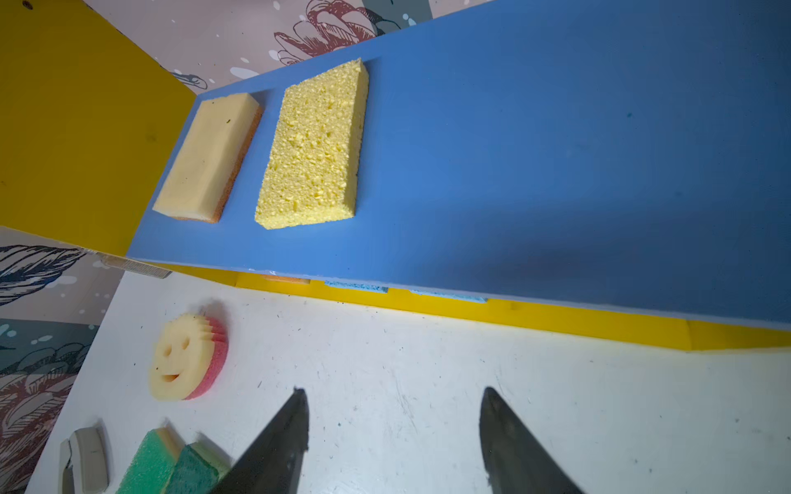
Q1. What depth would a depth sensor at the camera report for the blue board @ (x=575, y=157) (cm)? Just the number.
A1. 14.1

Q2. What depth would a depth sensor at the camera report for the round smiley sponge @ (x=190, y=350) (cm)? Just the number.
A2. 35.6

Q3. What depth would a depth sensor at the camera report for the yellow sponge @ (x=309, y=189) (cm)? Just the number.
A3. 18.9

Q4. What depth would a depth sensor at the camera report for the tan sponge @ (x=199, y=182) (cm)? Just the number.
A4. 23.8

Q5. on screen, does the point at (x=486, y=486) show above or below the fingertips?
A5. below

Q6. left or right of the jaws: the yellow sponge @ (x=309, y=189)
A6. left

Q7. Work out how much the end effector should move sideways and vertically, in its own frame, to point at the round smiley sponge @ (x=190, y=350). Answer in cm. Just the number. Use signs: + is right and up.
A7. [-25.9, -18.9]

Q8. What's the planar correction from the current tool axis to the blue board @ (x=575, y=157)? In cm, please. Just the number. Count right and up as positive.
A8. [9.3, 6.1]

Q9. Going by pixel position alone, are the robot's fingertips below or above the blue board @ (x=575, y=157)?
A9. below

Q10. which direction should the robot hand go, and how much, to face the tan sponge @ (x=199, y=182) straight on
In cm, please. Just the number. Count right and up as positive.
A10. [-16.5, 2.4]

